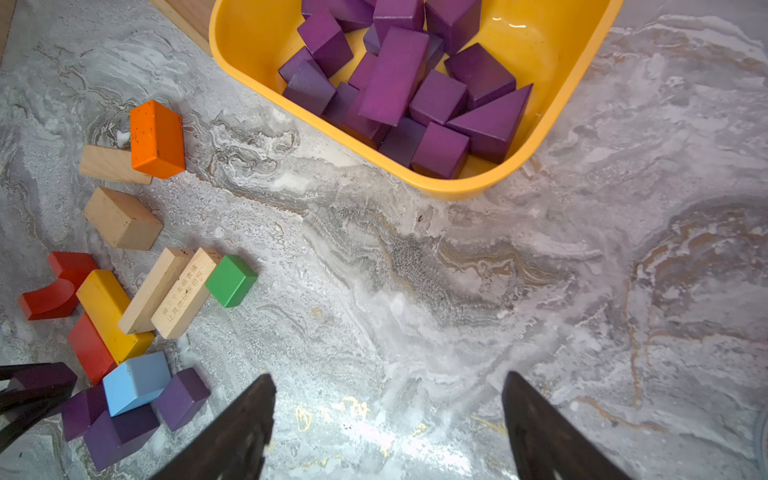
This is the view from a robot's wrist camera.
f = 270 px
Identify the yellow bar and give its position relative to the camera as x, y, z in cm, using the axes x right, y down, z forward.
(-25.9, 5.7, 25.0)
